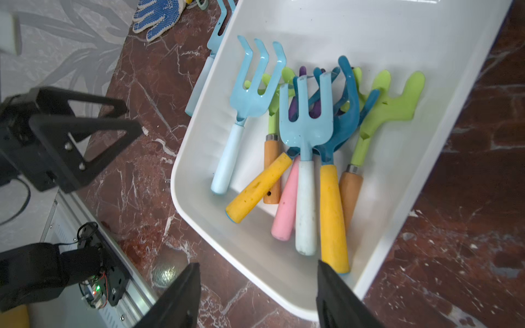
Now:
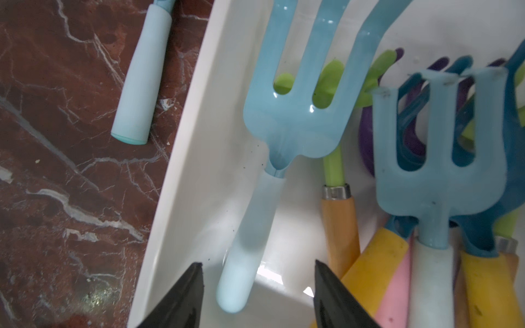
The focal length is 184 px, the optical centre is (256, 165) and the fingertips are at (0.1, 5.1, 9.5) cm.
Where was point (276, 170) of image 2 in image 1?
[238, 122]
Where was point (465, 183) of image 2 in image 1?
[315, 127]
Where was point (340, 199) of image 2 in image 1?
[270, 140]
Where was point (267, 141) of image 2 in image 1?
[237, 111]
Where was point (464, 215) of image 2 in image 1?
[319, 145]
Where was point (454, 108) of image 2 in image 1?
[306, 90]
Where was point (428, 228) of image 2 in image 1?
[301, 151]
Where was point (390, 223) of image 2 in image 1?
[287, 150]
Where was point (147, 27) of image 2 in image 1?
[205, 66]
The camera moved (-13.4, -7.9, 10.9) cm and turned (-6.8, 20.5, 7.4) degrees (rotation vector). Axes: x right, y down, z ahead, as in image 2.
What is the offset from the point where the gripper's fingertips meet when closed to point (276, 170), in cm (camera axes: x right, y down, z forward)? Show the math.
Match in image 1: (238, 122)
Lens distortion: small
Corrected for the turn = (238, 122) rotated by (6.8, -20.5, -7.4) degrees = (156, 99)
Disparity in x = 156 - 276 = -120 px
Pixels from centre = 156 - 256 = -100 px
Depth = (focal length * move right - pixels from centre * move ahead) / disparity = (184 * (-13.4) - (-100) * 10.9) / (-120) = (-2465.6 - (-1090)) / (-120) = -1375.6 / (-120) = 11.5 cm
Right of the camera = (x - centre x) * depth / focal length = (276 - 256) * 11.5 / 184 = 1.2 cm
Down from the camera = (y - centre y) * depth / focal length = (170 - 165) * 11.5 / 184 = 0.3 cm
From the fingertips = (right, down, depth) - fingertips = (1.2, 0.3, 11.5) - (0.1, 5.1, 9.5) = (1.1, -4.8, 2.0) cm
Between the fingers? no
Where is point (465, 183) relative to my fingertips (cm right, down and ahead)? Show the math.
Match in image 1: (315, 127)
Lens distortion: small
Corrected for the turn = (315, 127) rotated by (6.8, -20.5, -7.4) degrees = (241, 103)
Disparity in x = 241 - 465 = -224 px
Pixels from centre = 241 - 256 = -15 px
Depth = (focal length * move right - pixels from centre * move ahead) / disparity = (184 * (-13.4) - (-15) * 10.9) / (-224) = (-2465.6 - (-163.5)) / (-224) = -2302.1 / (-224) = 10.3 cm
Right of the camera = (x - centre x) * depth / focal length = (465 - 256) * 10.3 / 184 = 11.7 cm
Down from the camera = (y - centre y) * depth / focal length = (183 - 165) * 10.3 / 184 = 1.0 cm
From the fingertips = (right, down, depth) - fingertips = (11.7, 1.0, 10.3) - (0.1, 5.1, 9.5) = (11.6, -4.1, 0.8) cm
Between the fingers? no
